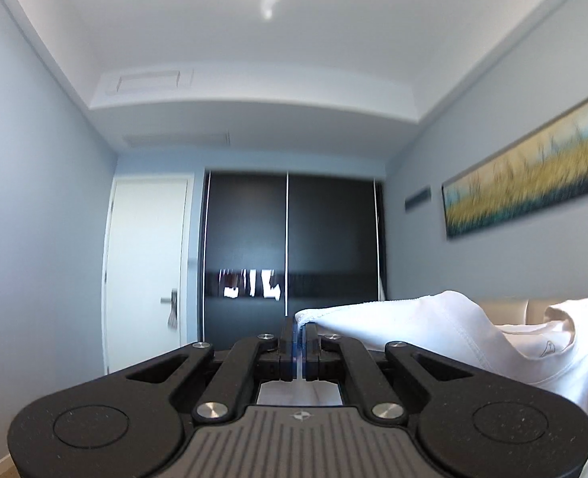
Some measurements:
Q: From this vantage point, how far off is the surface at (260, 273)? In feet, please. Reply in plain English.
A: I'd say 8.7 ft.
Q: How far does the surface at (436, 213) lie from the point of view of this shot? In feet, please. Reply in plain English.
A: Estimated at 7.0 ft.
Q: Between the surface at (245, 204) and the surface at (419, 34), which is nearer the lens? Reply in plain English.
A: Closer: the surface at (419, 34)
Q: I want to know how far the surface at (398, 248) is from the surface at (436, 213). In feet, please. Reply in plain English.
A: About 2.2 ft, straight-line.
